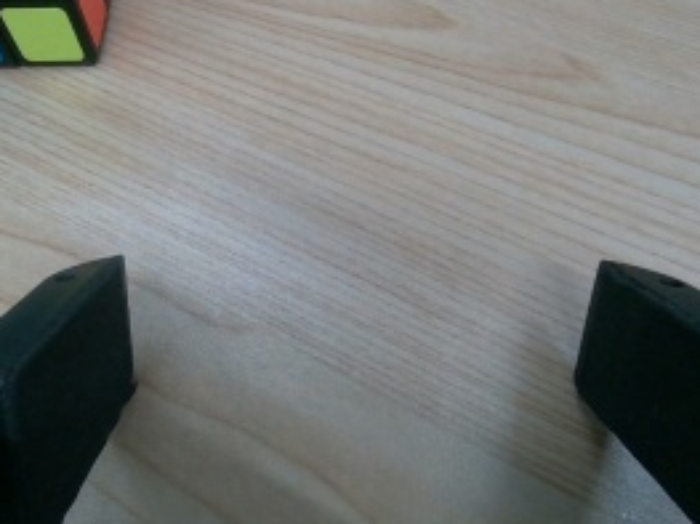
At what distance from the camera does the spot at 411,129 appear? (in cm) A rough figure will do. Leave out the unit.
13
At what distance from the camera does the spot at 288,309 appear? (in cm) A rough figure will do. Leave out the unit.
11
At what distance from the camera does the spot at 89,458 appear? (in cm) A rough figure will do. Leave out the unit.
7
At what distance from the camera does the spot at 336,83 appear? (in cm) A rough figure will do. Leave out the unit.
13
